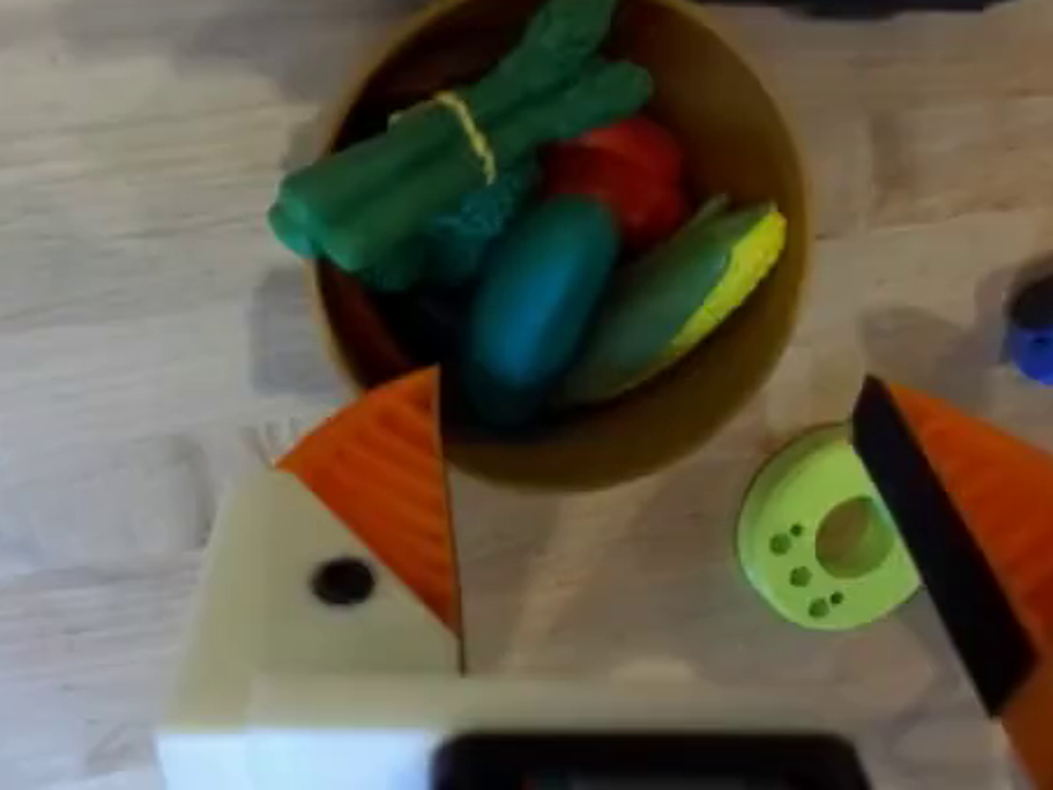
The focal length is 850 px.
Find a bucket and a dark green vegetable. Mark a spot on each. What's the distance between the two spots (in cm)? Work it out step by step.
Bucket: at (748, 313), depth ≈ 25.1 cm
Dark green vegetable: at (536, 301), depth ≈ 23.2 cm
Difference in the image plane ≈ 6.4 cm
Depth difference = 25.1 - 23.2 = 1.9 cm
Total distance = √(difference in the image plane² + depth difference²) = √(6.4² + 1.9²) = 6.7 cm
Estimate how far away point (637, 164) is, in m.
0.254
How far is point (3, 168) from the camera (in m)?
0.280
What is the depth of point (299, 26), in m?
0.287
